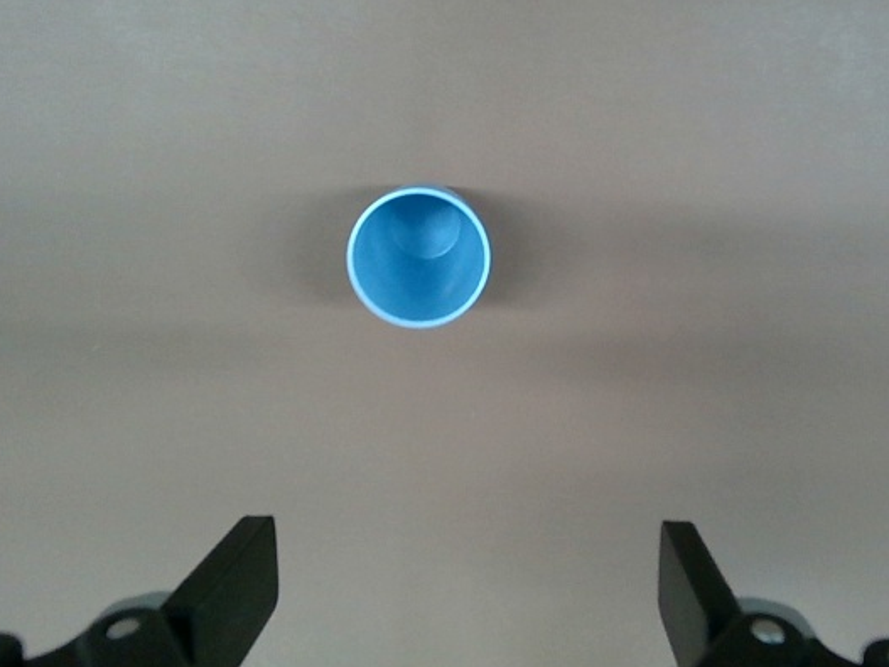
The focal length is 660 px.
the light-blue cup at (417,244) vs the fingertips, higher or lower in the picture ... higher
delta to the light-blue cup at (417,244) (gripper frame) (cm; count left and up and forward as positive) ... (+5.6, +6.2, +30.5)
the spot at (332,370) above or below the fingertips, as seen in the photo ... above
